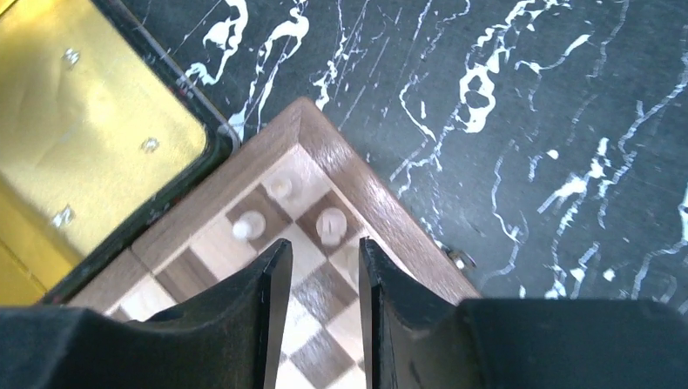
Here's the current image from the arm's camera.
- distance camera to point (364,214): 9 in
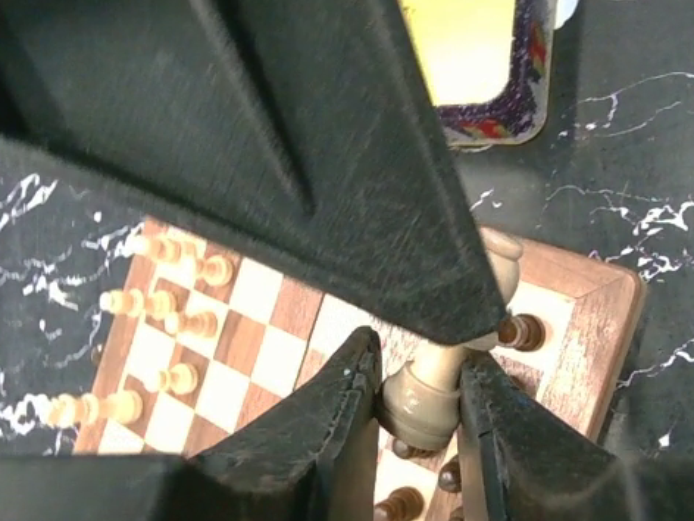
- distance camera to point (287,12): 4 in
